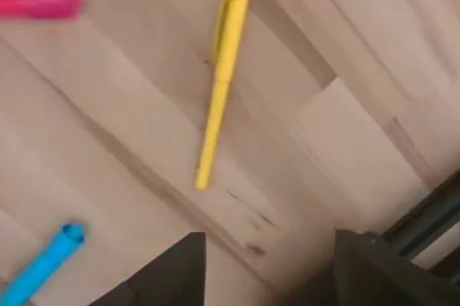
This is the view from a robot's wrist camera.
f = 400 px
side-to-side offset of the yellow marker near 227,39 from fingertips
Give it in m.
left 0.016 meters
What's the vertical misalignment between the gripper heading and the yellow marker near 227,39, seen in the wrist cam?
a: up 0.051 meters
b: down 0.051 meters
a
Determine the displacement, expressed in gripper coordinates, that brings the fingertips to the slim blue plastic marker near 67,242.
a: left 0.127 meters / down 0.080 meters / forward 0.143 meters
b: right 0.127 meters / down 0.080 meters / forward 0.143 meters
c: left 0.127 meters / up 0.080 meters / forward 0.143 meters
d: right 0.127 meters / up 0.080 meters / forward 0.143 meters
a
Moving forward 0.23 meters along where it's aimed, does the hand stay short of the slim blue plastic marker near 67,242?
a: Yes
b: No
b
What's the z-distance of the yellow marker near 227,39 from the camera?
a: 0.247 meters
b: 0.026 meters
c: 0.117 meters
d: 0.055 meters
a
